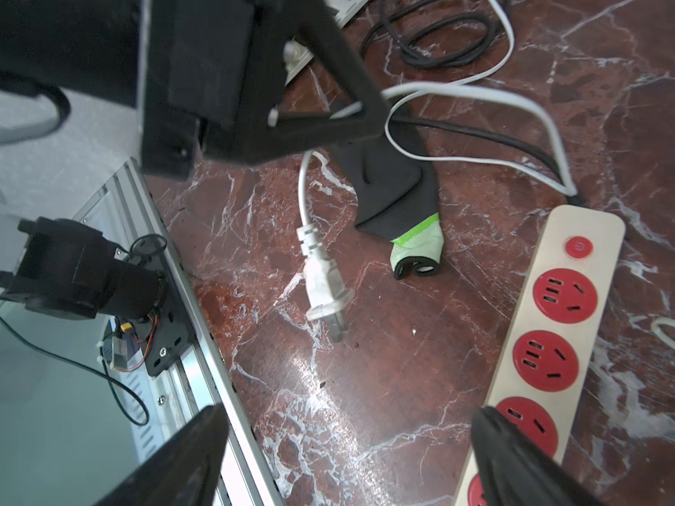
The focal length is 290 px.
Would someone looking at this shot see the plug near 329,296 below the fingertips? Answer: no
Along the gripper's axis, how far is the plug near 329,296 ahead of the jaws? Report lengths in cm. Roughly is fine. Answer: 5
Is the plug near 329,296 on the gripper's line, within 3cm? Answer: yes
